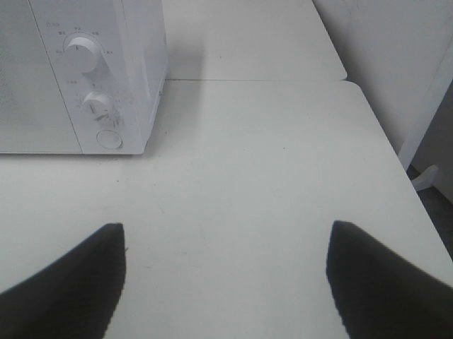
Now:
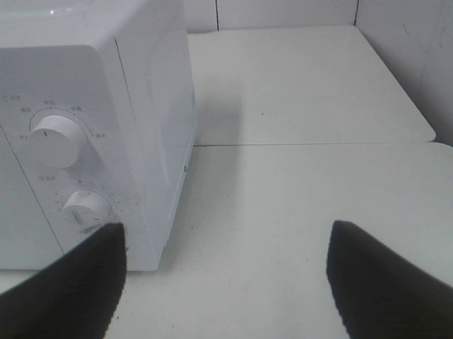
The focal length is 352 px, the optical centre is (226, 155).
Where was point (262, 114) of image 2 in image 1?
[220, 56]
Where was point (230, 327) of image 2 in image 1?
[192, 185]
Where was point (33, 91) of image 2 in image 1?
[68, 20]
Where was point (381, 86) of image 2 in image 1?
[316, 38]
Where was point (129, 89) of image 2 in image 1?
[126, 23]
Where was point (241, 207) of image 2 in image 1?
[201, 121]
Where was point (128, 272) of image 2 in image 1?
[123, 155]
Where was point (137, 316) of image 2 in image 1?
[131, 180]
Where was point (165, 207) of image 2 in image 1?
[147, 114]
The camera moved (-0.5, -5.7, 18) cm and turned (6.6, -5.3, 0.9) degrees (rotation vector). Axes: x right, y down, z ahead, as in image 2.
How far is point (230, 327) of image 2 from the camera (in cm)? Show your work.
Same point in image 1: (192, 185)
Lens distortion: small
Corrected for the turn = (192, 185) rotated by (-6.6, 5.3, -0.9) degrees = (225, 227)
Parallax in y = 227 − 327 = -100 px
Pixels from centre = 227 − 155 = 72 px
Depth = (focal length × move down − pixels from centre × move ahead) ÷ parallax = (352 × (-5.7) − 72 × 18) ÷ (-100) = (-2006.4 − 1296) ÷ (-100) = -3302.4 ÷ (-100) = 33.0 cm
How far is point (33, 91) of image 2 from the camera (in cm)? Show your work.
Same point in image 1: (68, 20)
Lens distortion: small
Corrected for the turn = (68, 20) rotated by (-6.6, 5.3, -0.9) degrees = (109, 71)
Parallax in x = 109 − 33 = 76 px
Pixels from centre = 109 − 226 = -117 px
Depth = (focal length × move right − pixels from centre × move ahead) ÷ parallax = (352 × (-0.5) − (-117) × 18) ÷ 76 = (-176 − (-2106)) ÷ 76 = 1930 ÷ 76 = 25.4 cm
